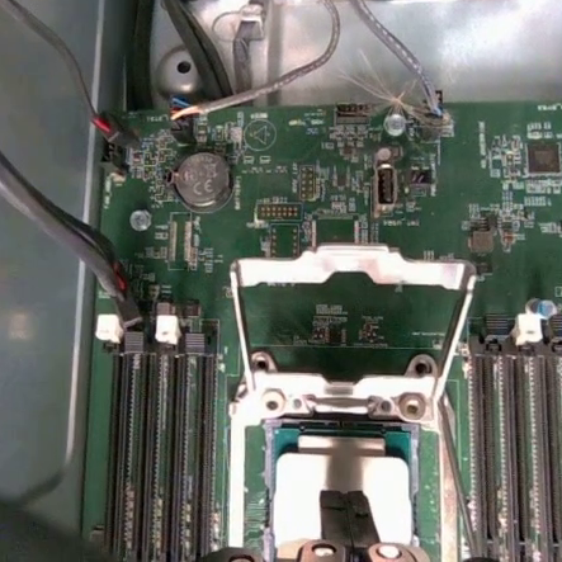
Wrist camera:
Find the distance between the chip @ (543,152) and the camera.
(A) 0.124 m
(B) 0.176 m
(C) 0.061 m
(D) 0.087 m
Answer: (B) 0.176 m
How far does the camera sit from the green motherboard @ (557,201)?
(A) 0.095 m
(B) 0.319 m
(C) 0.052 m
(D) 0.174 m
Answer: (D) 0.174 m
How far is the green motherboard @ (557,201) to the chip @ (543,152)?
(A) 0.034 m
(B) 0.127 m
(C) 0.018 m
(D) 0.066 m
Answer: (C) 0.018 m
